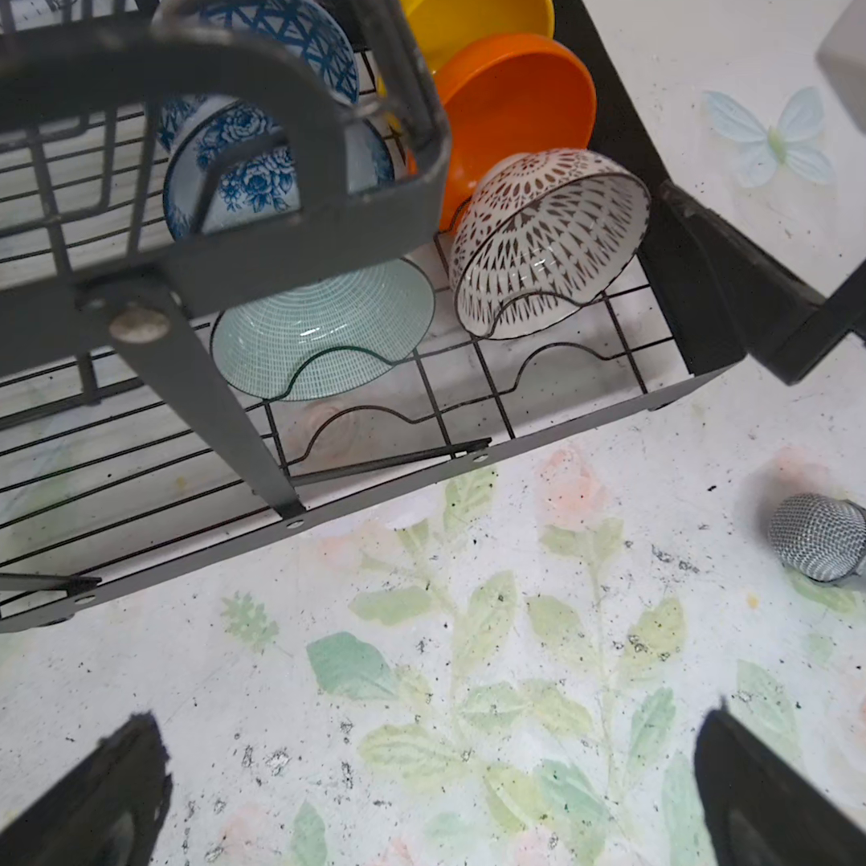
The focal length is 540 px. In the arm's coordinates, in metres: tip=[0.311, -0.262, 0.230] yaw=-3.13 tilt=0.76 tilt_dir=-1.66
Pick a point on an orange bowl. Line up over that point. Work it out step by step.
Orange bowl: at (513, 87)
Going straight down, the gripper lands at: (391, 657)
Gap right in the image ≈ 0.062 m
Gap up in the image ≈ 0.288 m
Image right, in the arm's axes = (cos(yaw), sin(yaw)) = (cos(-3.13), sin(-3.13)) = (-1.000, -0.012)
Image up, in the arm's axes = (-sin(yaw), cos(yaw)) = (0.012, -1.000)
Move = gap right × image right + gap up × image up = 0.062 × (-1.000, -0.012) + 0.288 × (0.012, -1.000) = (-0.059, -0.289) m
Target = tip + move = (0.311, -0.262) + (-0.059, -0.289) = (0.252, -0.551) m
Length of the move = √((-0.059)² + (-0.289)²) = 0.295 m
Lined up to begin with (within 0.02 m)? 0.295 ≥ 0.02, so no
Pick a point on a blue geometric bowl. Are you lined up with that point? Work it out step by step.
Blue geometric bowl: at (283, 13)
Going straight down, the gripper lands at: (391, 657)
Gap right in the image ≈ -0.059 m
Gap up in the image ≈ 0.280 m
Image right, in the arm's axes = (cos(yaw), sin(yaw)) = (cos(-3.13), sin(-3.13)) = (-1.000, -0.012)
Image up, in the arm's axes = (-sin(yaw), cos(yaw)) = (0.012, -1.000)
Move = gap right × image right + gap up × image up = -0.059 × (-1.000, -0.012) + 0.280 × (0.012, -1.000) = (0.062, -0.279) m
Target = tip + move = (0.311, -0.262) + (0.062, -0.279) = (0.373, -0.541) m
Length of the move = √(0.062² + (-0.279)²) = 0.286 m
Lined up (within 0.02 m)? 0.286 ≥ 0.02, so no
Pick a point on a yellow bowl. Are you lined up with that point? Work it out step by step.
Yellow bowl: at (460, 10)
Going straight down, the gripper lands at: (391, 657)
Gap right in the image ≈ 0.032 m
Gap up in the image ≈ 0.331 m
Image right, in the arm's axes = (cos(yaw), sin(yaw)) = (cos(-3.13), sin(-3.13)) = (-1.000, -0.012)
Image up, in the arm's axes = (-sin(yaw), cos(yaw)) = (0.012, -1.000)
Move = gap right × image right + gap up × image up = 0.032 × (-1.000, -0.012) + 0.331 × (0.012, -1.000) = (-0.028, -0.331) m
Target = tip + move = (0.311, -0.262) + (-0.028, -0.331) = (0.283, -0.593) m
Length of the move = √((-0.028)² + (-0.331)²) = 0.332 m
Lined up (within 0.02 m)? 0.332 ≥ 0.02, so no
